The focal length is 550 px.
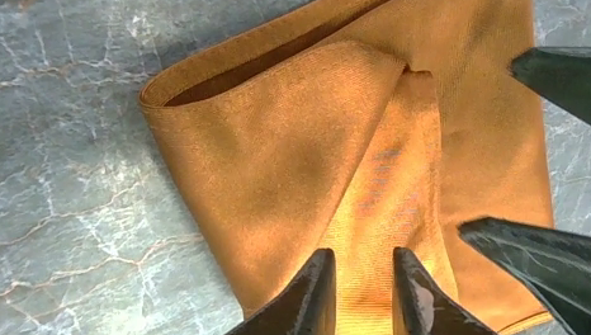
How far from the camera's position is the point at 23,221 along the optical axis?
0.155 metres

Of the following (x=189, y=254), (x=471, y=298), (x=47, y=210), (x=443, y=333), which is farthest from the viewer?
(x=471, y=298)

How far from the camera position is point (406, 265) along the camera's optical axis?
0.126 metres

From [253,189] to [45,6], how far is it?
0.068m

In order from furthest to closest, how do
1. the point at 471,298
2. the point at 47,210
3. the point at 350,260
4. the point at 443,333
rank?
the point at 471,298 > the point at 350,260 > the point at 47,210 > the point at 443,333

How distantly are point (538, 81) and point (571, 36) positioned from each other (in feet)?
0.311

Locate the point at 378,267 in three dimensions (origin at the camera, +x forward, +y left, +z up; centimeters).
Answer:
(21.6, -3.4, -4.0)

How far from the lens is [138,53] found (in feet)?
0.497

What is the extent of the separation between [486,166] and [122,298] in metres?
0.157

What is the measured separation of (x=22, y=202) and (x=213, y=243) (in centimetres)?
5.2

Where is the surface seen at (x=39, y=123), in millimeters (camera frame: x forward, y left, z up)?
(147, 63, 11)

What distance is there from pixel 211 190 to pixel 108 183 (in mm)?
29

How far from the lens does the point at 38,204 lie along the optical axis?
15.5 centimetres

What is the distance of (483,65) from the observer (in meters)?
0.210

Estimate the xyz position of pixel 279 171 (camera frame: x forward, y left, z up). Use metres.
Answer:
(0.165, 0.004, -0.001)

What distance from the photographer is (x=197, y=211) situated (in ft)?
0.539

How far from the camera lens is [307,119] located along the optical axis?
0.164 meters

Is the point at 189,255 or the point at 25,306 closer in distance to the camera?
the point at 25,306

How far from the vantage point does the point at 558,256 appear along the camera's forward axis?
13.4cm

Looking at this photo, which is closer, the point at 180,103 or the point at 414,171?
the point at 180,103

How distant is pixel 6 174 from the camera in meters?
0.148

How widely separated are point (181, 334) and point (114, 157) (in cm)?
7.5
